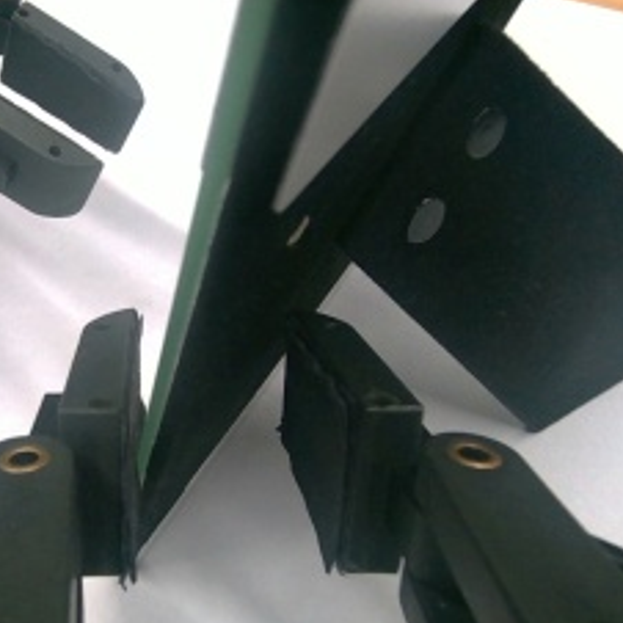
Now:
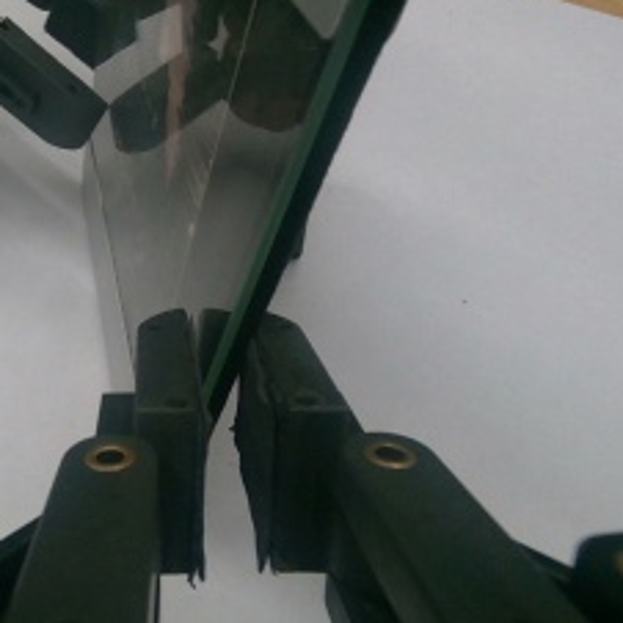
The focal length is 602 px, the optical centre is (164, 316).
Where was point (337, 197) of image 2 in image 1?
hidden
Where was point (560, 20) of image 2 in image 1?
out of view
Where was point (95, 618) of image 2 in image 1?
on the gripper
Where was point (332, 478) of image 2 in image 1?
on the gripper
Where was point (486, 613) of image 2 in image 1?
on the gripper
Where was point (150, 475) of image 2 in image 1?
on the gripper
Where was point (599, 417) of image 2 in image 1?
out of view
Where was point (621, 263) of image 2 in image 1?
out of view
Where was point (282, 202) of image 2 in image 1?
on the gripper
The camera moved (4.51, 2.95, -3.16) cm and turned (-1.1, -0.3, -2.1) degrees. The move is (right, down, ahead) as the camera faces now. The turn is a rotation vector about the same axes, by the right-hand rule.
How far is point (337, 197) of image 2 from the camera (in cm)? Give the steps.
Same point in image 1: hidden, so can't triangulate
Depth ~ 24.2 cm
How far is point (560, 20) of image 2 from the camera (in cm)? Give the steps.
Same point in image 1: out of view, so can't triangulate
Depth ~ 33.5 cm
